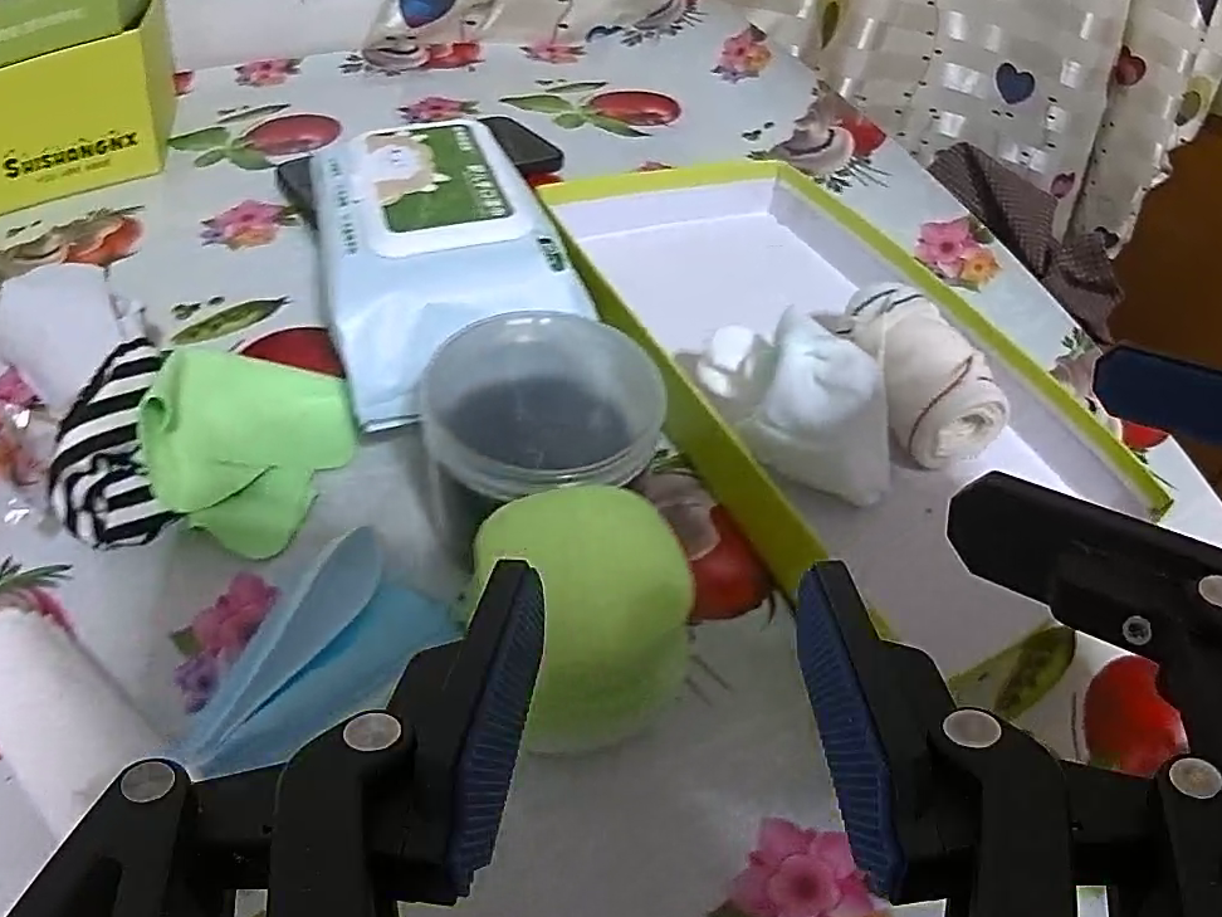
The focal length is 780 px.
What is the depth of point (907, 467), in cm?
29.4
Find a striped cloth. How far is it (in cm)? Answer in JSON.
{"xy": [98, 487], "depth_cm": 20.1}
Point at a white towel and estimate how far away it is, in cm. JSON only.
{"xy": [951, 408], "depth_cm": 27.0}
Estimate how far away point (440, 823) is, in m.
0.068
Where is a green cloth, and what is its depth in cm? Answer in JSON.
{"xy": [238, 435], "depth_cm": 24.4}
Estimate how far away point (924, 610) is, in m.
0.247
